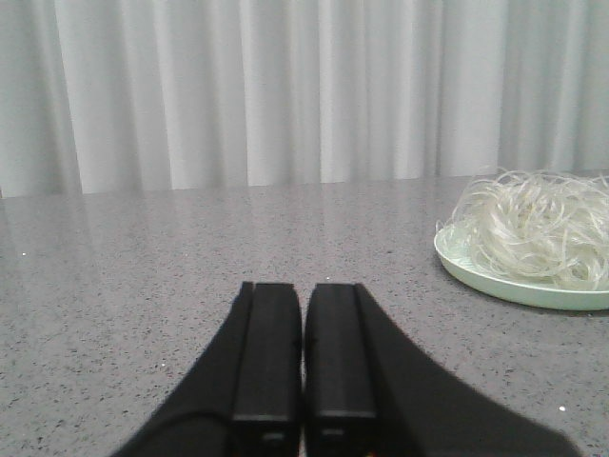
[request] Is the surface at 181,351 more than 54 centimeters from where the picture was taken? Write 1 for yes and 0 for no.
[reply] 0
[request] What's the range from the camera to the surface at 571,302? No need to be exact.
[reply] 34 centimeters
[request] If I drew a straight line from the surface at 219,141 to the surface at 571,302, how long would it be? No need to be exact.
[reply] 60 centimeters
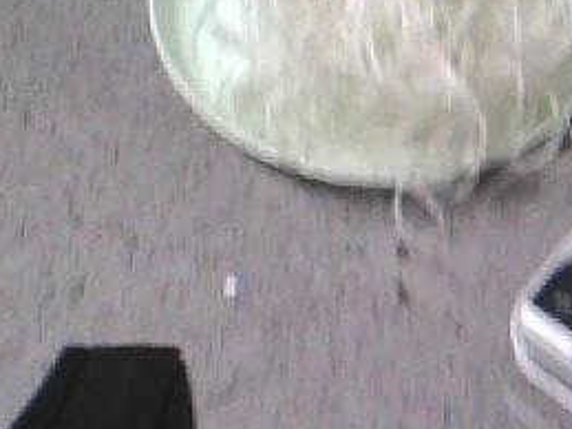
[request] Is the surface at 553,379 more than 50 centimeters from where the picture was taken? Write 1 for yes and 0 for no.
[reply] 0
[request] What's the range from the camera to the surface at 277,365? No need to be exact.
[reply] 37 centimeters
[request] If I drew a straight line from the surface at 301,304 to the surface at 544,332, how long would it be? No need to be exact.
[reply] 8 centimeters
